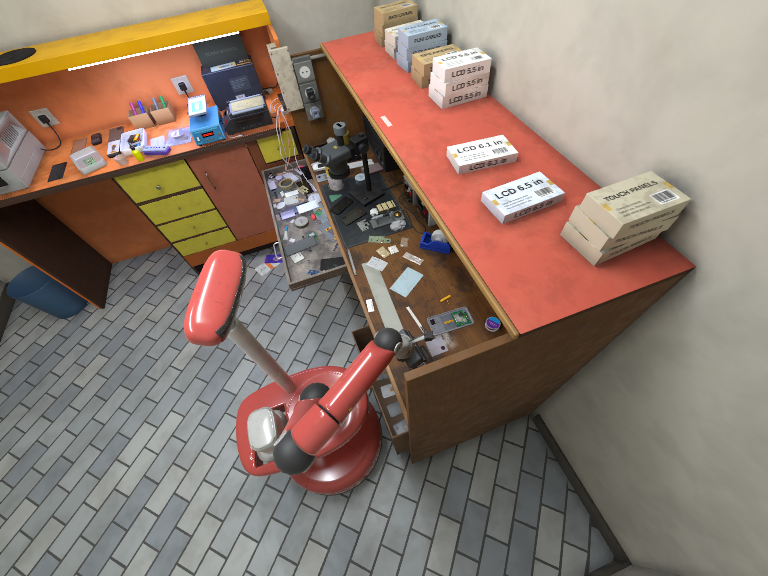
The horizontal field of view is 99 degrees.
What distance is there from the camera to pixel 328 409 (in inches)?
30.21

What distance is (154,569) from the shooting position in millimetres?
1428

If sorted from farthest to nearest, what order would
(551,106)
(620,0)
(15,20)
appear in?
(15,20)
(551,106)
(620,0)

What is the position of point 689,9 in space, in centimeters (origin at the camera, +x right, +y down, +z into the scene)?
(51.9, -47.3, 56.0)

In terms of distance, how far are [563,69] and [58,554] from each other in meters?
2.682

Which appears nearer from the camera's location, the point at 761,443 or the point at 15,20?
the point at 761,443

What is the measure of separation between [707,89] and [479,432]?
55.28 inches

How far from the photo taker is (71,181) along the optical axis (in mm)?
1576

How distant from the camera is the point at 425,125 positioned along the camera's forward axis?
106.2cm

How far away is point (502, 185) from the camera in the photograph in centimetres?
82.8

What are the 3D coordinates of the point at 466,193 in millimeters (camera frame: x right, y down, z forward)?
(216, -248, 863)

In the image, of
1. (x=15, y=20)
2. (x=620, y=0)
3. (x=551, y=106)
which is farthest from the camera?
(x=15, y=20)

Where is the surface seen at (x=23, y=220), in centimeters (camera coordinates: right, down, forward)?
(-203.9, -38.2, 186.4)

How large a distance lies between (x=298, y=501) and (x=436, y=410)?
1.075 meters

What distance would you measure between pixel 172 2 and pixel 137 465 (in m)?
2.279

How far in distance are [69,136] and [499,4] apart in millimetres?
2239

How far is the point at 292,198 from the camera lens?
1734 millimetres

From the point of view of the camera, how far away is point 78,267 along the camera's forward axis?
215.2 centimetres

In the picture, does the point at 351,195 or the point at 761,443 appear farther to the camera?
the point at 351,195

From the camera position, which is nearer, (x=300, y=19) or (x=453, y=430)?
(x=453, y=430)

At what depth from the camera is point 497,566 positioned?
1345 millimetres

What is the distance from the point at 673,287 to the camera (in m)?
0.745

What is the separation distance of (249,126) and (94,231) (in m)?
1.485
